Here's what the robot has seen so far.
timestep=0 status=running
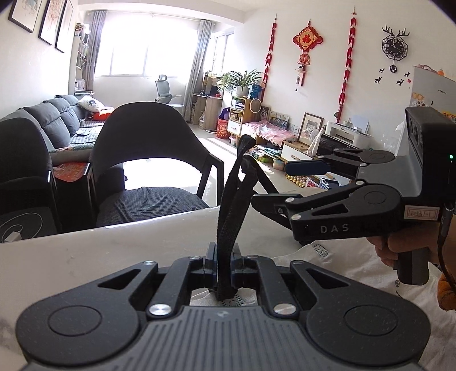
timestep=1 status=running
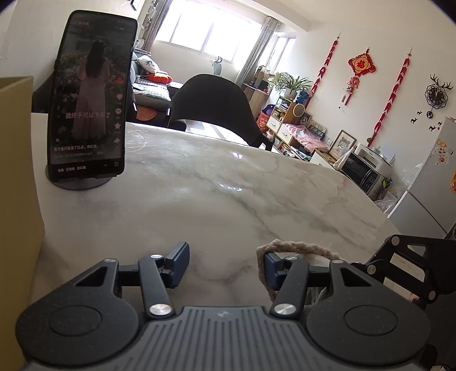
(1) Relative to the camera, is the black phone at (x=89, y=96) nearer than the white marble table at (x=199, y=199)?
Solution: yes
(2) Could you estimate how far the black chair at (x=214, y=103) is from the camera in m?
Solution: 0.99 m
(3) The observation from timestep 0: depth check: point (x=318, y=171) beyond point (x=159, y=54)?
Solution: no
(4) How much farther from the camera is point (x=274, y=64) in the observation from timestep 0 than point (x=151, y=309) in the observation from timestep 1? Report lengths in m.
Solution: 2.60 m
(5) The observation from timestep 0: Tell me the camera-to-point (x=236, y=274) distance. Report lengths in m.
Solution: 0.10 m
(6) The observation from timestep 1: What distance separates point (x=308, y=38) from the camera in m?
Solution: 2.93 m
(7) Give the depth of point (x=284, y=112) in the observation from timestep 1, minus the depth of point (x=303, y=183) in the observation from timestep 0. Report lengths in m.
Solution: 0.93 m
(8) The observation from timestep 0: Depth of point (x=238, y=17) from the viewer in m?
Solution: 2.89 m
